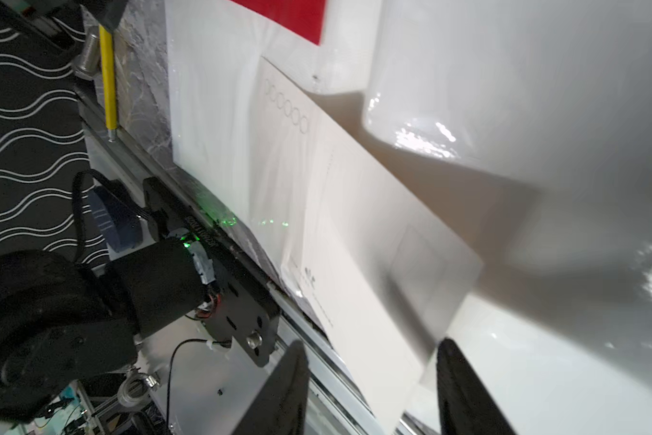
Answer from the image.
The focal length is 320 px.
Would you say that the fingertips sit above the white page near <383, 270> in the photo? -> no
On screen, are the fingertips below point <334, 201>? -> yes
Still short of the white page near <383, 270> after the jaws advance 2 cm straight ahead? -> yes
